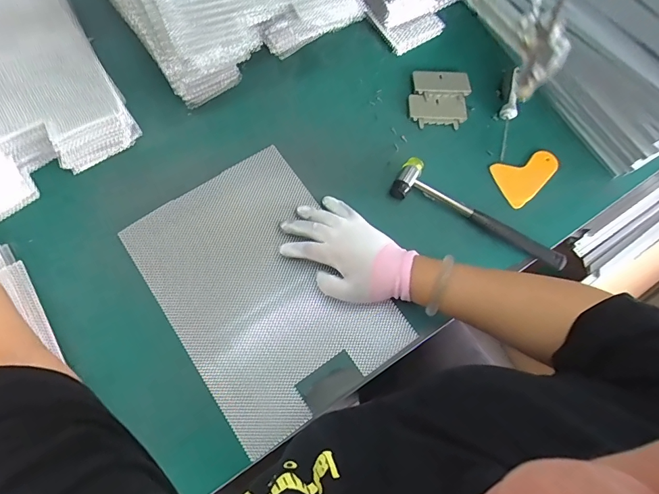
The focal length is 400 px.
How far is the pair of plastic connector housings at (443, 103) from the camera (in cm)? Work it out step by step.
Endpoints: (409, 95), (469, 95)
True size ≈ 9.2 cm
Apparent size = 469 − 409 = 60 px
Distance from the camera = focal length × true size / apparent size = 400 × 9.2 / 60 = 61.3 cm
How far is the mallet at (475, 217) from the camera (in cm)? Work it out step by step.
Endpoints: (397, 174), (566, 258)
True size ≈ 26.2 cm
Apparent size = √((566 − 397)² + (258 − 174)²) = 189 px
Distance from the camera = focal length × true size / apparent size = 400 × 26.2 / 189 = 55.4 cm
